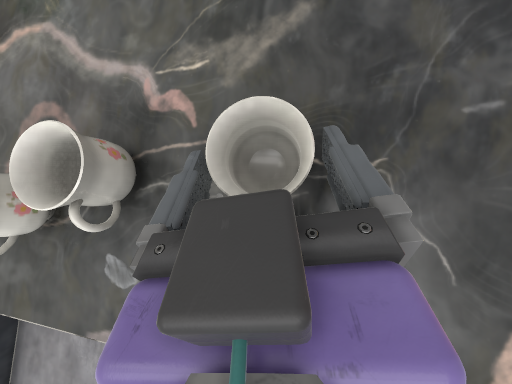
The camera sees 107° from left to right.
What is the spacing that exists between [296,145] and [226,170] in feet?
0.204

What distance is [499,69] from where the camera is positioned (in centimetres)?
15.7

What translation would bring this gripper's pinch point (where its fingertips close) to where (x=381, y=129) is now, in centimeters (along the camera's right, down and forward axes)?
(10.7, -2.5, 1.4)

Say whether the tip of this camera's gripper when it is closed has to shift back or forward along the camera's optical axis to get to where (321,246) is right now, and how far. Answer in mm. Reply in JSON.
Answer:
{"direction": "back", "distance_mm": 91}

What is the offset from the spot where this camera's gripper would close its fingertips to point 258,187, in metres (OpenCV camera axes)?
(-0.003, 0.027, 0.020)

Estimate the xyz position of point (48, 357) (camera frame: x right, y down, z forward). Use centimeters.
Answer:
(-120.8, 96.3, 109.7)

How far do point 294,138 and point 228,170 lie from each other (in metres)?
0.058

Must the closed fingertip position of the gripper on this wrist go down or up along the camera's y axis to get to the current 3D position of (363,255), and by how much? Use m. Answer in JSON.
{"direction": "down", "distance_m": 0.051}

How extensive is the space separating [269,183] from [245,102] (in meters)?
0.077

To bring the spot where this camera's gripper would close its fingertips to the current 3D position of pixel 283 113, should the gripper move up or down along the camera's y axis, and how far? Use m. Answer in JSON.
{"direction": "up", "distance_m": 0.020}

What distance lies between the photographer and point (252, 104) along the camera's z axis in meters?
0.123

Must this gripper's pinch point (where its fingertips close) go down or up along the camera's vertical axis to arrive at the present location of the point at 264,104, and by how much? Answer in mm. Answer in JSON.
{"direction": "up", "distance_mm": 25}

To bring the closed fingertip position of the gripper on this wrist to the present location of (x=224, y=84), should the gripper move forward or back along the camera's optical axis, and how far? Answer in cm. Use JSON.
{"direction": "forward", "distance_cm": 3.9}

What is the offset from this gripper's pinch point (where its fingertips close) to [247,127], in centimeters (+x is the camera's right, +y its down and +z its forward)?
(-1.2, -2.0, -0.5)

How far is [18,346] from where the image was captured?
1.133 m

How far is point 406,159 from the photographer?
16.5 cm

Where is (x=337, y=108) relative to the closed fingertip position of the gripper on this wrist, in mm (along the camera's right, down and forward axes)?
(71, -46, 21)

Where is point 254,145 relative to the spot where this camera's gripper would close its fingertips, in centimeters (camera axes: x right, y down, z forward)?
(-0.7, -1.2, 2.1)

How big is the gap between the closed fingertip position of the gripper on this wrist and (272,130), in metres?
0.025

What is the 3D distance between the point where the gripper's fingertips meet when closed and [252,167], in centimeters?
2.8
